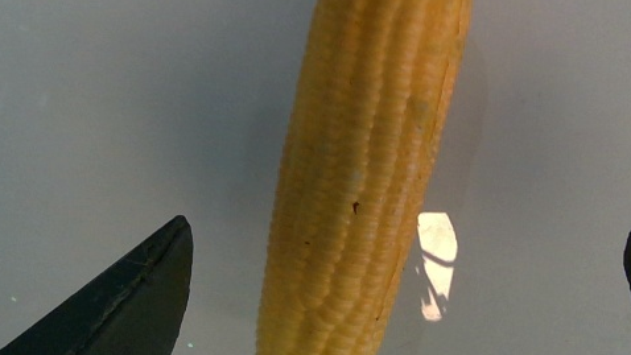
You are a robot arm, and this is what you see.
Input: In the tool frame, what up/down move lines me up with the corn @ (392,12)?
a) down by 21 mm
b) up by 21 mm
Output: b) up by 21 mm
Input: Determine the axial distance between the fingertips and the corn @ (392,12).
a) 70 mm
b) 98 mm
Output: a) 70 mm
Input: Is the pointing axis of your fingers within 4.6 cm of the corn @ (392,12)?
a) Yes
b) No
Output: a) Yes
